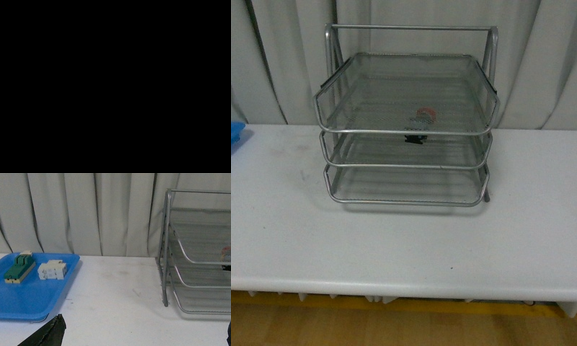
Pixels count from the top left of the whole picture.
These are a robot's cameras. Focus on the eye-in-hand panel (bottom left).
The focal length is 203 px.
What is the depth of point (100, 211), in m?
0.66
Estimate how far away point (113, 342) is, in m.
0.41
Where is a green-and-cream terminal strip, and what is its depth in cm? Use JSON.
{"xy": [19, 267], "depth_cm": 62.6}
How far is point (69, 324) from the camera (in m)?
0.46
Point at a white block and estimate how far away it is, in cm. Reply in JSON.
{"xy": [52, 270], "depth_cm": 60.5}
